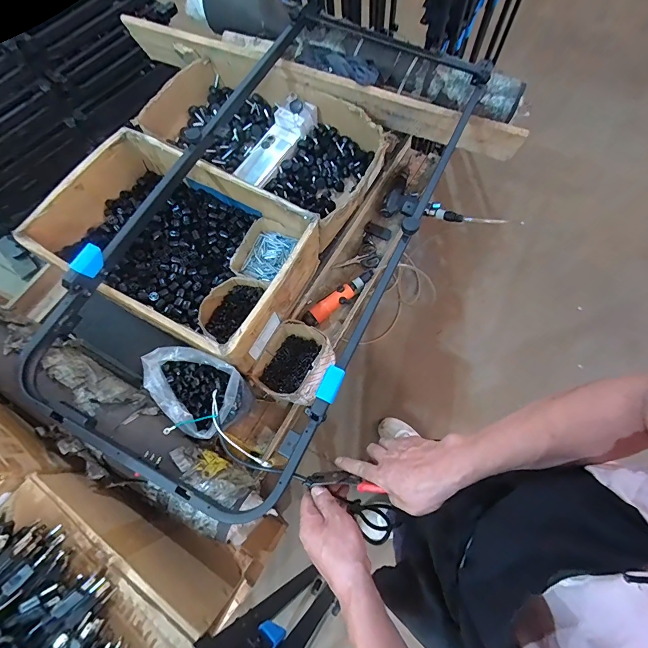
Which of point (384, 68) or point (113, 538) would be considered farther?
point (384, 68)

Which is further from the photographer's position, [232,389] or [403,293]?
[403,293]

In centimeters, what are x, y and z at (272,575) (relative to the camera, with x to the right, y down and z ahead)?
(-15.8, 78.7, 112.4)

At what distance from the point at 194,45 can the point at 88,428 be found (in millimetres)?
983

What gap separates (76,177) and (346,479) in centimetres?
82.5

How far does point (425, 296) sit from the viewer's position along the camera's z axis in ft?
5.199

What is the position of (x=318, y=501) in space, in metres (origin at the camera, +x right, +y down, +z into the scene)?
(-0.007, 0.254, 0.512)

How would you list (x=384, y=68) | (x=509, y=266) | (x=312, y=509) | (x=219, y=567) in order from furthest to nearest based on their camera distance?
(x=509, y=266) > (x=384, y=68) > (x=219, y=567) > (x=312, y=509)

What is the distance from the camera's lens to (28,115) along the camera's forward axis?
1218 mm

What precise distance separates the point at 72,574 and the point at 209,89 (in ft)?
3.724

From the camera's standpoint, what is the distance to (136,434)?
59.1cm

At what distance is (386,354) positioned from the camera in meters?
1.506

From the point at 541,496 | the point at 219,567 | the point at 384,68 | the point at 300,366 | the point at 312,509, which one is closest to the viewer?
the point at 541,496

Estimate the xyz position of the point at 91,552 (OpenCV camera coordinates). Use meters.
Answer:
(-0.314, 0.310, 0.492)

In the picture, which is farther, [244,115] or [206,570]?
[244,115]

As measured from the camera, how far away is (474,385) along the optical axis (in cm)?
141.8

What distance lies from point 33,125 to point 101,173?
0.737m

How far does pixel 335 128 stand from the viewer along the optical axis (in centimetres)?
96.4

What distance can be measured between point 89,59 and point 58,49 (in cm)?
9.0

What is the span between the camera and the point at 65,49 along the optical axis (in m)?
1.180

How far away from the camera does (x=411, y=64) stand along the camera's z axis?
34.50 inches

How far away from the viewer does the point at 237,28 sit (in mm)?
1028

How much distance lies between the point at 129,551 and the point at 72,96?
1.500m
